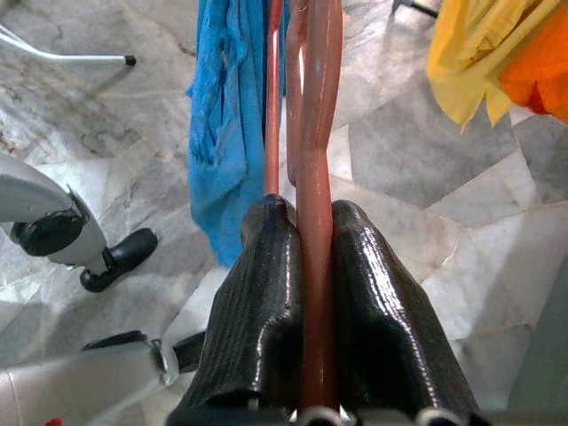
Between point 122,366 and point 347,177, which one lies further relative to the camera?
point 347,177

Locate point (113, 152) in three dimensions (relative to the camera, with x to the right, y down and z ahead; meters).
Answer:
(-0.434, -0.151, 0.920)

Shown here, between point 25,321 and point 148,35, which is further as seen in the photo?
point 148,35

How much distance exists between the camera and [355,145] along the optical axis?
92.4 centimetres

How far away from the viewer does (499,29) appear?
0.538 meters

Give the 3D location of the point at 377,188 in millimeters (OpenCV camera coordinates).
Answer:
(234, -55, 887)

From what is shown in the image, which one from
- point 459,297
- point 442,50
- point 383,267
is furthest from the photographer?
point 459,297

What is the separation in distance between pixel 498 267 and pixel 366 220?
90.4 cm

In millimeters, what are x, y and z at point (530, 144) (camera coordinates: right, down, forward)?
(644, -174, 928)

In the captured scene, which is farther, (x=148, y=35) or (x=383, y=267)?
(x=148, y=35)

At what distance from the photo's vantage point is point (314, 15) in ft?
0.281

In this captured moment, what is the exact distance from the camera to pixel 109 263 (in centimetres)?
74.8

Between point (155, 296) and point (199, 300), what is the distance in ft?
0.317

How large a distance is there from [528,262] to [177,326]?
0.811 m

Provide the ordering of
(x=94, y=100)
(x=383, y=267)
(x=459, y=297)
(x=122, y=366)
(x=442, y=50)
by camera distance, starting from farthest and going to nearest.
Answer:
(x=94, y=100)
(x=459, y=297)
(x=442, y=50)
(x=122, y=366)
(x=383, y=267)

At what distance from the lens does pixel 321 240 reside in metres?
0.074

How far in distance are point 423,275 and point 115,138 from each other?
837 mm

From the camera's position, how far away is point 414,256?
836 mm

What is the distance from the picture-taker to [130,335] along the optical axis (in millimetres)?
463

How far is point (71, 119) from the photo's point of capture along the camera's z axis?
3.141 feet

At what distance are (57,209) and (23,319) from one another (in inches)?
18.14

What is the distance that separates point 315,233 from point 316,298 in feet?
0.043

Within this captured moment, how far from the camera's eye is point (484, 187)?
89.2cm
